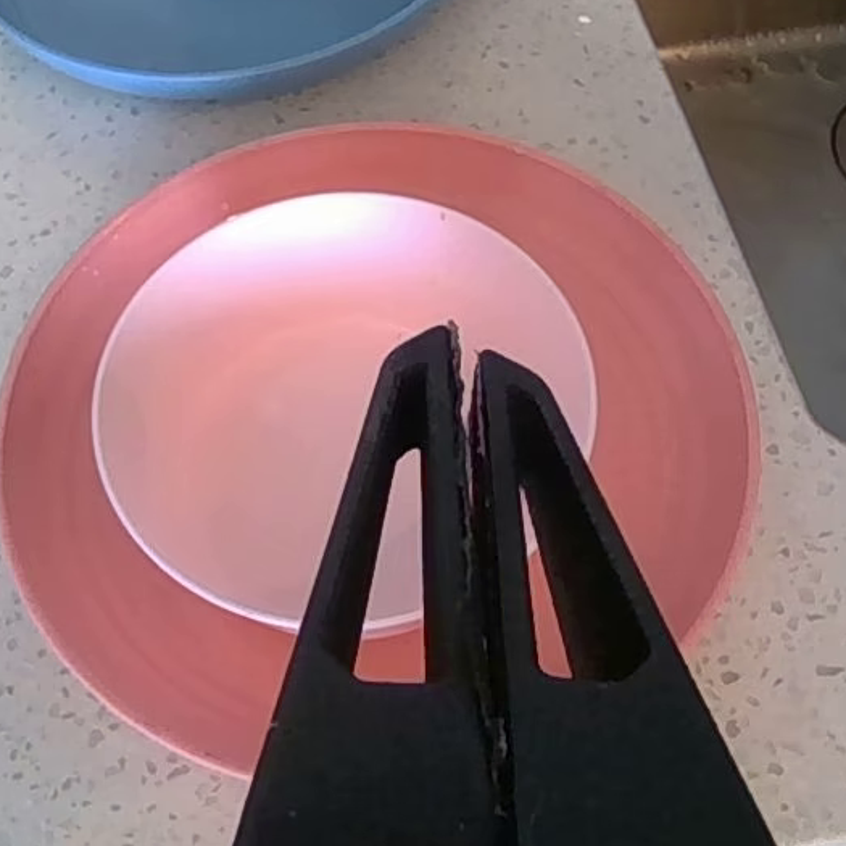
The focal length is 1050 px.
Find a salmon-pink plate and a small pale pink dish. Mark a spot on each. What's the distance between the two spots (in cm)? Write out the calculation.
Salmon-pink plate: pixel (181, 661), depth ≈ 24.2 cm
Small pale pink dish: pixel (266, 318), depth ≈ 26.1 cm
Difference across the image ≈ 8.3 cm
Depth difference = 26.1 - 24.2 = 1.9 cm
Distance = sqrt(difference across the image^2 + depth difference^2) = sqrt(8.3^2 + 1.9^2) = 8.5 cm
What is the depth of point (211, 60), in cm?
35.5
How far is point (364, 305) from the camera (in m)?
0.261
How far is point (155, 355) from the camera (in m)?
0.241
